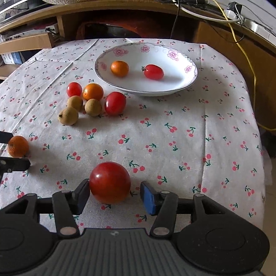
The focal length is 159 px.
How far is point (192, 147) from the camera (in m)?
0.189
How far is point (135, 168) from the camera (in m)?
0.184
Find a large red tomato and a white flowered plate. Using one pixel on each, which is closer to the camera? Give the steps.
Large red tomato: at (109, 182), depth ~ 12.2 cm
White flowered plate: at (145, 92), depth ~ 20.0 cm
Comparison: 12.2 < 20.0
Closer to the camera: large red tomato
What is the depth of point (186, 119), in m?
0.214
